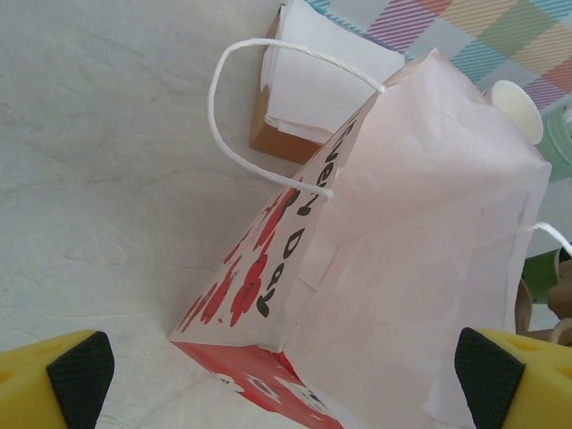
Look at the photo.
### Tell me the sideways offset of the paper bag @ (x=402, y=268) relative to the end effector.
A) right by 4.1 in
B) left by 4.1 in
A

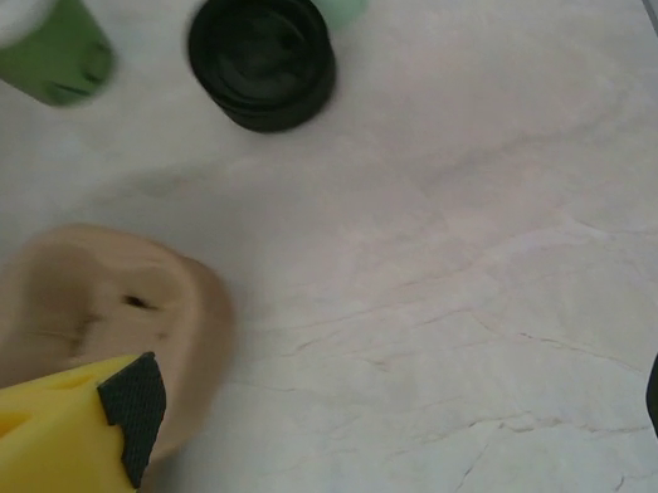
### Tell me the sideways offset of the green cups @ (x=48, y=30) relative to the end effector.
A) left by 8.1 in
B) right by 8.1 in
A

